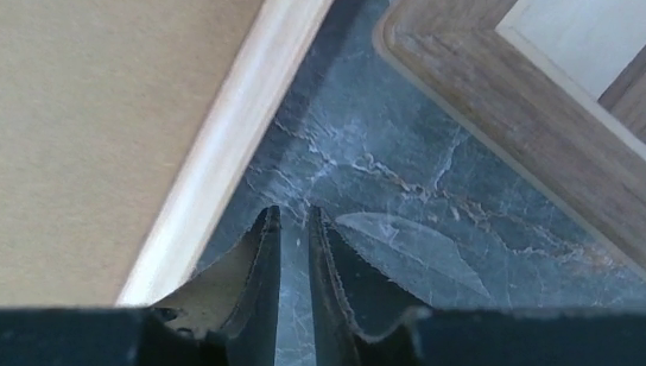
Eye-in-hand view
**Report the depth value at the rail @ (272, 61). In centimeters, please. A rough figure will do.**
14 cm

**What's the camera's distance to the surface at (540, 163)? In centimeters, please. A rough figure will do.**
14 cm

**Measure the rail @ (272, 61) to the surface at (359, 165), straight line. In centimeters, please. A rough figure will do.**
4 cm

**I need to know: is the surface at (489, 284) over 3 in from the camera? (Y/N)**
Y

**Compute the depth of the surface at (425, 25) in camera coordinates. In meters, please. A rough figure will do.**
0.13 m

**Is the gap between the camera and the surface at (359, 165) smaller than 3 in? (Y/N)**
N

